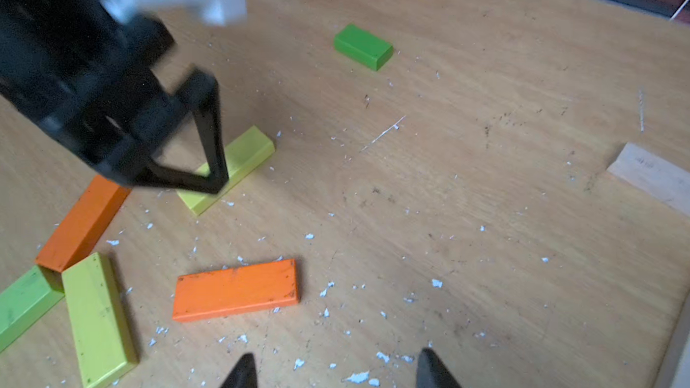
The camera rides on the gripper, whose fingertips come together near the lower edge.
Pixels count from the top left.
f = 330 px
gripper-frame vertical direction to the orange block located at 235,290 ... Down.
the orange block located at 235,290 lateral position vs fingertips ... Left by 2.7 inches.
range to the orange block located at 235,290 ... 9.4 inches.
